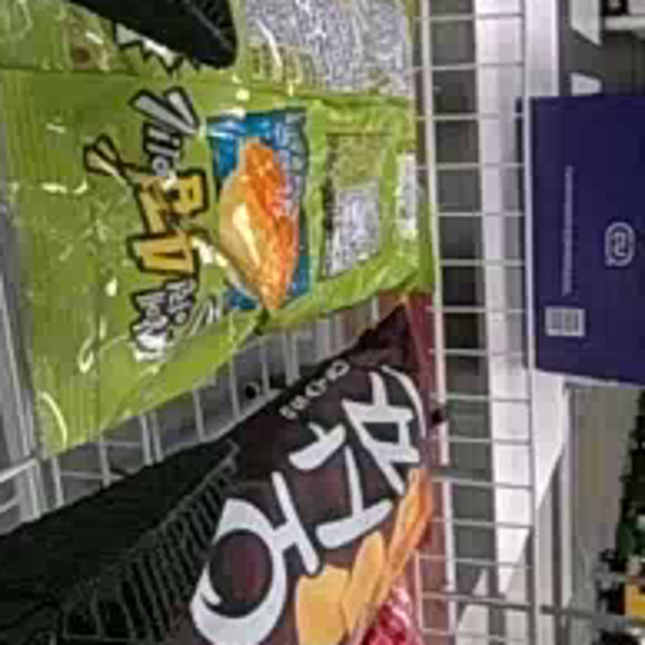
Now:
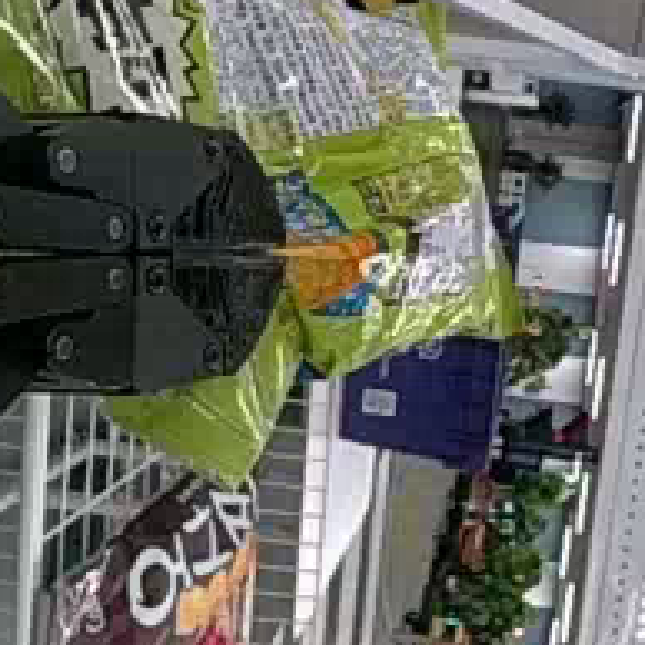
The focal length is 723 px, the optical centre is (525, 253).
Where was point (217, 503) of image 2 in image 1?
[356, 422]
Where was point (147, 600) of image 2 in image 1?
[228, 603]
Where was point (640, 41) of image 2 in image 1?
out of view
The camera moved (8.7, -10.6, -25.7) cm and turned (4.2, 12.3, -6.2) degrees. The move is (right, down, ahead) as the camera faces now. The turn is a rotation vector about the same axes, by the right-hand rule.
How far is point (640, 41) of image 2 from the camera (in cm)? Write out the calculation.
Match in image 1: out of view, so can't triangulate
Depth by eye ≈ 223.0 cm
